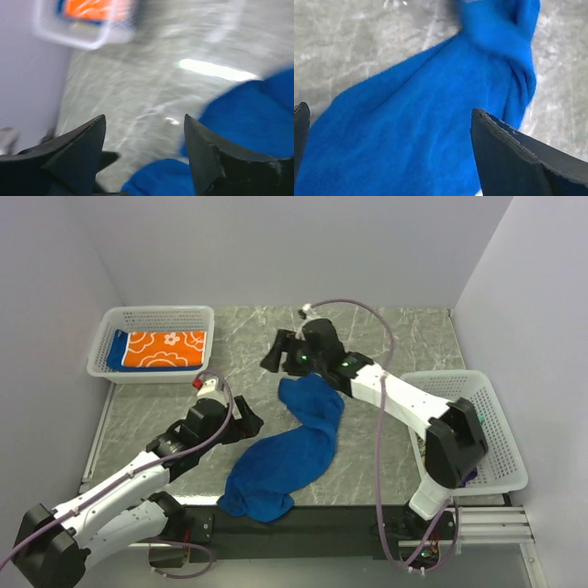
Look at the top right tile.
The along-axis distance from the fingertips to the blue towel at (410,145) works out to 1.9 inches.
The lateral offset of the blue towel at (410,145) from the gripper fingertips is 0.5 inches right.
